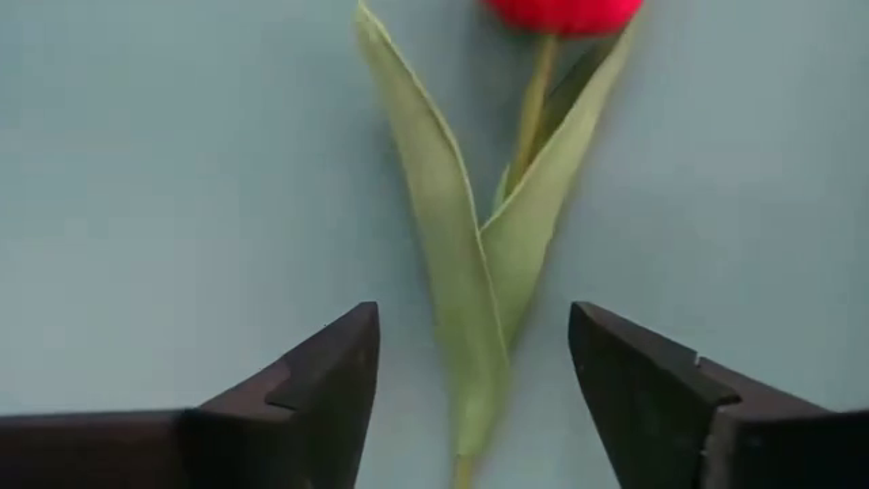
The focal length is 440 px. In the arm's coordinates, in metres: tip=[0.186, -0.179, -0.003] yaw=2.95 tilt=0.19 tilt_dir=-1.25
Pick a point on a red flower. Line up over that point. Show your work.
Red flower: at (490, 245)
Where the gripper would land: (486, 317)
Offset right in the picture ≈ 0.000 m
Offset up in the picture ≈ 0.018 m
Picture right, in the arm's axes = (cos(yaw), sin(yaw)) = (cos(2.95), sin(2.95)) = (-0.982, 0.190)
Picture up, in the arm's axes = (-sin(yaw), cos(yaw)) = (-0.190, -0.982)
Move = offset right × picture right + offset up × picture up = 0.000 × (-0.982, 0.190) + 0.018 × (-0.190, -0.982) = (-0.003, -0.018) m
Goal = tip + move = (0.186, -0.179) + (-0.003, -0.018) = (0.183, -0.197) m
Length of the move = √((-0.003)² + (-0.018)²) = 0.018 m
Lined up to begin with (within 0.02 m)? 0.018 < 0.02, so yes
